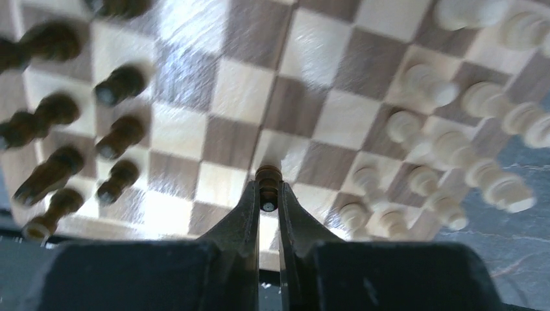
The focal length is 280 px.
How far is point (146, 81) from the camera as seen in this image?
0.140 meters

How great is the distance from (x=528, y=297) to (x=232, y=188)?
1.088 ft

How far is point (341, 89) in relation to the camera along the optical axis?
14.4cm

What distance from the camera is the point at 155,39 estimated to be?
13.0 centimetres

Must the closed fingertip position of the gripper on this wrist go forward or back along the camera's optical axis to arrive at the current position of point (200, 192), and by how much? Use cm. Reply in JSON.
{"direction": "forward", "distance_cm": 2.6}

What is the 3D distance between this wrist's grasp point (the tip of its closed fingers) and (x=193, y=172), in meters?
0.050

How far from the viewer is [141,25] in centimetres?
12.7

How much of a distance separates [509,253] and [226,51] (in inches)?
11.71

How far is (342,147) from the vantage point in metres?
0.161

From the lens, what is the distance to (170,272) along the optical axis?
32mm

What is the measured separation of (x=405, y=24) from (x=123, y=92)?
0.433ft

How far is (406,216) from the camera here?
19.0 centimetres

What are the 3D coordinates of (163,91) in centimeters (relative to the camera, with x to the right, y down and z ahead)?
(-5.7, -3.3, 14.3)

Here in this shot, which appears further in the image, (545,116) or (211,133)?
(211,133)

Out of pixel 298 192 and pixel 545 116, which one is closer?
pixel 545 116

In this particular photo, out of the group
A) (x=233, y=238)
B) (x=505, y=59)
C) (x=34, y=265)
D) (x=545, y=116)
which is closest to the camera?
(x=233, y=238)

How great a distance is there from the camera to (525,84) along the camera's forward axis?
0.146m

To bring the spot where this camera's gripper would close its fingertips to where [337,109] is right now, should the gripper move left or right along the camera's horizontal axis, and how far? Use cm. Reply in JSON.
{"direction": "right", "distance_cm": 3.6}

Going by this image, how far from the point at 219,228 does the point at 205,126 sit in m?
0.079

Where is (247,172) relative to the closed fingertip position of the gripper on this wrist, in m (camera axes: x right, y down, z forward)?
(-0.014, -0.008, 0.019)

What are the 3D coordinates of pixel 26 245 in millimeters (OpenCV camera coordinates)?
(-206, 75, 230)

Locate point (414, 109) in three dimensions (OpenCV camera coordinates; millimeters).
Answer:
(76, -25, 150)

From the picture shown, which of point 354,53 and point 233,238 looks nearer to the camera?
point 233,238

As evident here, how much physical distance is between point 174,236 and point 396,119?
0.161m

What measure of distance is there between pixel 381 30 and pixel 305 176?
0.287 feet

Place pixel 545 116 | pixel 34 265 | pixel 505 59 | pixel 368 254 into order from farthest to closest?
pixel 34 265 > pixel 505 59 > pixel 545 116 > pixel 368 254

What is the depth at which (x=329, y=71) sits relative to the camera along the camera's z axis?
139 mm
